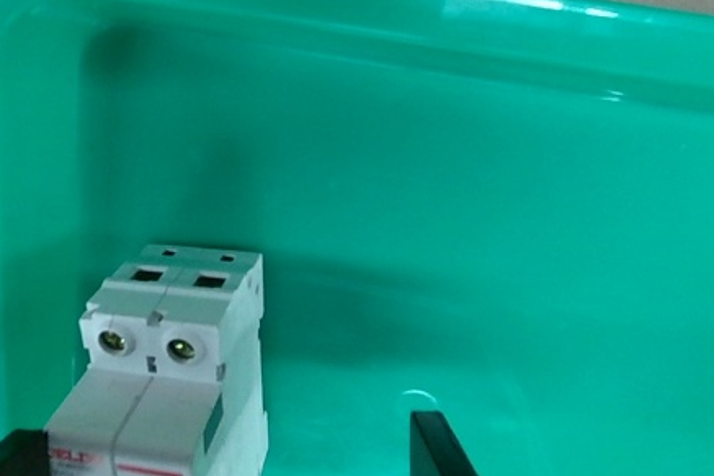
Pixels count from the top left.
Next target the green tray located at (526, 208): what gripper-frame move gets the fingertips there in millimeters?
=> right: 81 millimeters, then up: 55 millimeters, then forward: 14 millimeters
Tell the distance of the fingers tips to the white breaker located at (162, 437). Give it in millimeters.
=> 30 millimeters
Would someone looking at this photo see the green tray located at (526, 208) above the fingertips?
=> yes
